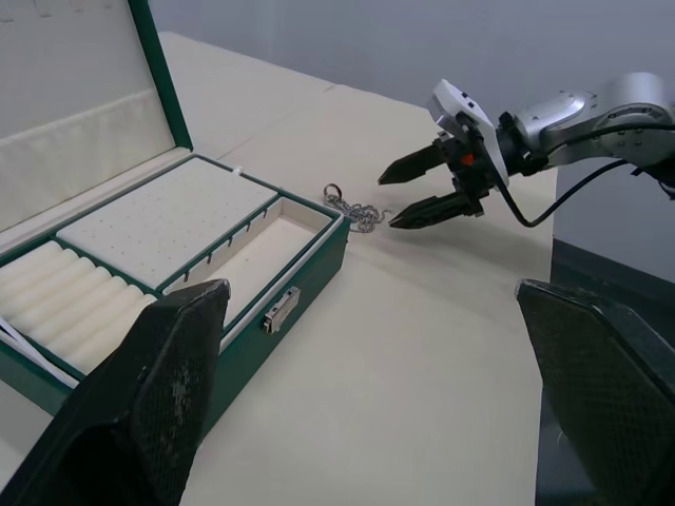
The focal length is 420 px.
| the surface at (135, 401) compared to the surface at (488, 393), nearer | surface at (135, 401) |
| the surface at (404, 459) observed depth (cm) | 25.2 |
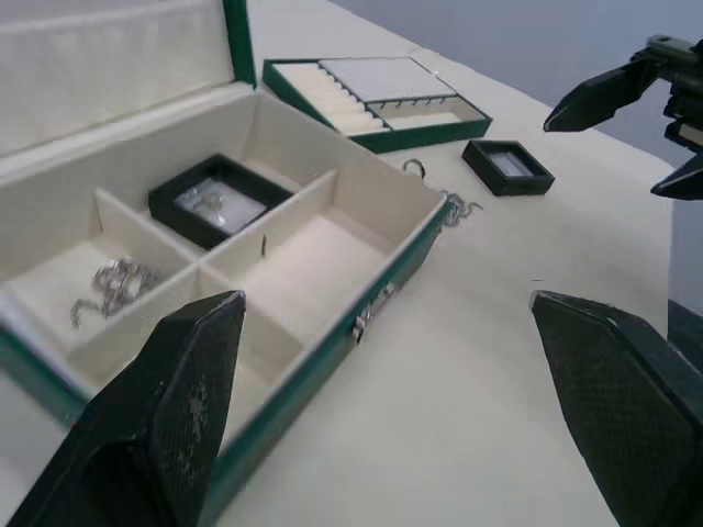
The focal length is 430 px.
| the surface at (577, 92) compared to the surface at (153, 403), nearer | surface at (153, 403) |
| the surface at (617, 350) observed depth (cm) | 7.1 |
